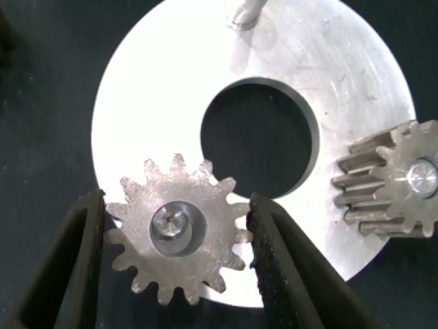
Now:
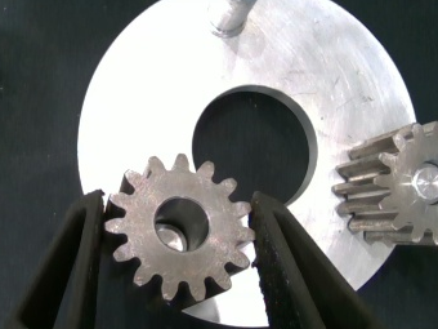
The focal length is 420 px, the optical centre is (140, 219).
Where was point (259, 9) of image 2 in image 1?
[273, 6]
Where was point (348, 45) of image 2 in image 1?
[359, 41]
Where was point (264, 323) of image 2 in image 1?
hidden
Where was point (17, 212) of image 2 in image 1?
[44, 195]
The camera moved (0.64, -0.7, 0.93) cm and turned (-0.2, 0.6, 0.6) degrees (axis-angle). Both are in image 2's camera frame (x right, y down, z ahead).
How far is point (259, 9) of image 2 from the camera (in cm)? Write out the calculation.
Match in image 1: (273, 6)
Lens distortion: small
Without the rotation = (273, 6) rotated by (0.2, -0.6, -0.6) degrees = (266, 3)
Disparity in x = 266 − 259 = 7 px, too small to triangulate
Estimated depth ≈ 16.0 cm
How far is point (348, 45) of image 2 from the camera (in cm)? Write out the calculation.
Match in image 1: (359, 41)
Lens distortion: small
Without the rotation = (359, 41) rotated by (0.2, -0.6, -0.6) degrees = (352, 38)
Disparity in y = 38 − 45 = -7 px, too small to triangulate
Estimated depth ≈ 16.4 cm
